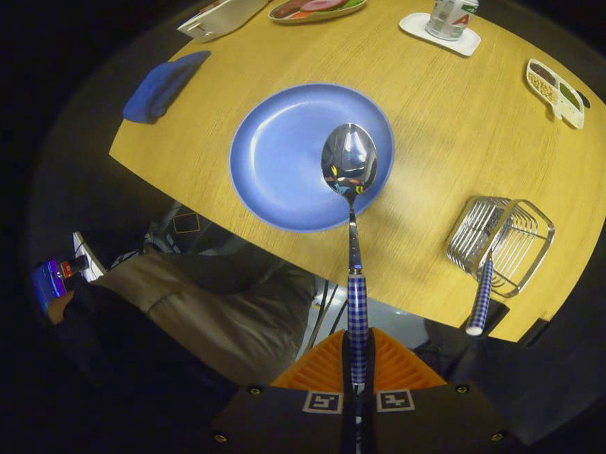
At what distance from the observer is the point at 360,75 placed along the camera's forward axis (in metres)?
0.239

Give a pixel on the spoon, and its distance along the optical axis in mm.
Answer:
(351, 193), 175 mm

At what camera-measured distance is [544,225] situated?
0.187 metres

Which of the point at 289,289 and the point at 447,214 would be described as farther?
the point at 289,289

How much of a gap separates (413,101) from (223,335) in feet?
1.411

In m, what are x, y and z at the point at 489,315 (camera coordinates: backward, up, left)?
(-0.228, -0.154, -0.271)

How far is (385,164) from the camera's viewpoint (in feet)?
0.759

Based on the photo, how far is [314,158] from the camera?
0.880 ft

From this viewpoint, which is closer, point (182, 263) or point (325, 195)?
point (325, 195)

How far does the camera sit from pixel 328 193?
268 millimetres

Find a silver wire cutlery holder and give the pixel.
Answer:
[503, 241]

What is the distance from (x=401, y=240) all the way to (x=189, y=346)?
0.299 m

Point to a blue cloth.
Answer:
(160, 88)

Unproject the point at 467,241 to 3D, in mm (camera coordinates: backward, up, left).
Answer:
(-203, -16, -180)

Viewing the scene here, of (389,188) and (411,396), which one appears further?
(389,188)

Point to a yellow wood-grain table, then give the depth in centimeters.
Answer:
[451, 145], 22.4 centimeters

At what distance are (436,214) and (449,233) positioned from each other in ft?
0.109

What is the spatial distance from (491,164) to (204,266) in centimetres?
52.7

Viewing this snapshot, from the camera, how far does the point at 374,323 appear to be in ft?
3.557

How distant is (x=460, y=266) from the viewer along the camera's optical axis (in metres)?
0.208

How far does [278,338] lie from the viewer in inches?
13.29
